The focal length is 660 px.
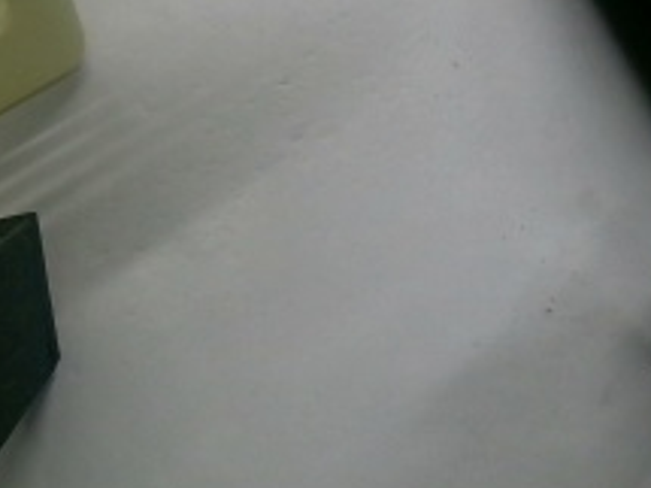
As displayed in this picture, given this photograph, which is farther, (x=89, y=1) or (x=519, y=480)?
(x=89, y=1)

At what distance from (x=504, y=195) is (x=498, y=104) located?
19 mm

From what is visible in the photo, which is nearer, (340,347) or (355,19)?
(340,347)

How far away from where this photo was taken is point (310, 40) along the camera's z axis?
0.12m

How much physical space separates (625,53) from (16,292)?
0.11 meters

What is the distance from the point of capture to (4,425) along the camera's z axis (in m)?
0.07

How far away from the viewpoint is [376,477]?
0.288 ft

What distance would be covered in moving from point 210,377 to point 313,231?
0.03 m

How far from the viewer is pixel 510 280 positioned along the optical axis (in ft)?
0.33

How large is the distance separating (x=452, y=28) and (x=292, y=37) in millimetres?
30

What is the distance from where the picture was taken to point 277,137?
112mm

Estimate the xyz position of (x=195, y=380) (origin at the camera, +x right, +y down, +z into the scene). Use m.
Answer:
(-0.019, 0.020, 0.093)

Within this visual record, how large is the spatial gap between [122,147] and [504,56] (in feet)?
0.23

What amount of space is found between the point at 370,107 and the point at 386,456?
59 mm

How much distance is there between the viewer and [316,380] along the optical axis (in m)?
0.09

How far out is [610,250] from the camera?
10.4 cm

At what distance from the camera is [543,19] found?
0.13 meters

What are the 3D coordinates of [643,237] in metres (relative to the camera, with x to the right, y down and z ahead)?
(0.051, -0.001, 0.106)

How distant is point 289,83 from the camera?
0.384 ft

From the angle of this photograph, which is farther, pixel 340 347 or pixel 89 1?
pixel 89 1

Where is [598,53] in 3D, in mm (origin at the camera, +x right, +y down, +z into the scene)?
(51, -35, 123)
